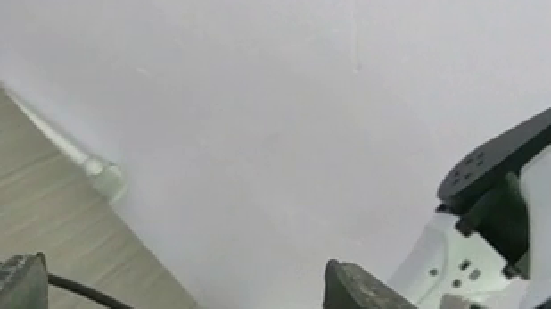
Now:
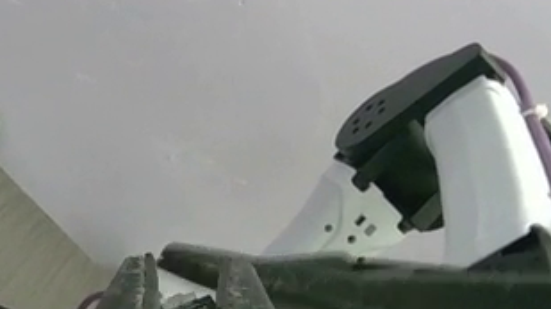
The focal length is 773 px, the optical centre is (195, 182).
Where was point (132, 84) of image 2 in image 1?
[251, 148]
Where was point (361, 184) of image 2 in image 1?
[464, 230]
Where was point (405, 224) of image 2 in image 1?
[510, 270]
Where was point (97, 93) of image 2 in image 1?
[218, 156]
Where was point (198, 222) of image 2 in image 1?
[314, 282]
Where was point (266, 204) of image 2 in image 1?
[381, 266]
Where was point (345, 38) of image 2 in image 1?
[459, 102]
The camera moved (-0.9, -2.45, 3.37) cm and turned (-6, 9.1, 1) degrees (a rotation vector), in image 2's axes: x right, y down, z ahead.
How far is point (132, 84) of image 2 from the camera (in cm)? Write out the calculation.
Same point in image 1: (251, 148)
Lens distortion: small
Without the rotation = (251, 148) rotated by (6, -9.1, -1) degrees = (126, 66)
Disparity in y = 66 - 84 = -18 px
Pixels from centre = 66 - 182 = -116 px
Depth = (focal length · move down - pixels from centre · move ahead) / disparity = (773 · (-2.45) - (-116) · 3.37) / (-18) = (-1893.85 - (-390.92)) / (-18) = -1502.93 / (-18) = 83.5 cm
